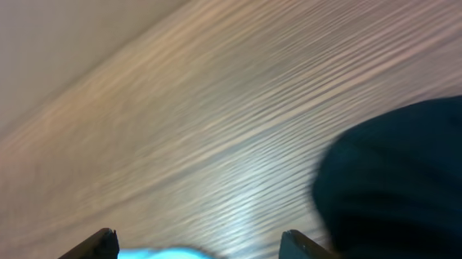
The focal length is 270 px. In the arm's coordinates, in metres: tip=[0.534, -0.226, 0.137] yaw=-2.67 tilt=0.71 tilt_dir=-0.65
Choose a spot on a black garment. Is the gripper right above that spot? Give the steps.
Black garment: pixel (388, 185)
Going straight down, the gripper lands at: (257, 217)
Error right in the picture ≈ 0.096 m
Error up in the picture ≈ 0.025 m
Picture right, in the arm's axes = (cos(yaw), sin(yaw)) = (cos(-2.67), sin(-2.67)) = (-0.891, -0.454)
Picture up, in the arm's axes = (-sin(yaw), cos(yaw)) = (0.454, -0.891)
Move = error right * picture right + error up * picture up = 0.096 * (-0.891, -0.454) + 0.025 * (0.454, -0.891) = (-0.074, -0.066) m
Goal = tip + move = (0.534, -0.226) + (-0.074, -0.066) = (0.460, -0.292) m
Length of the move = sqrt((-0.074)^2 + (-0.066)^2) = 0.099 m
Lined up (within 0.02 m)? 0.099 >= 0.02, so no
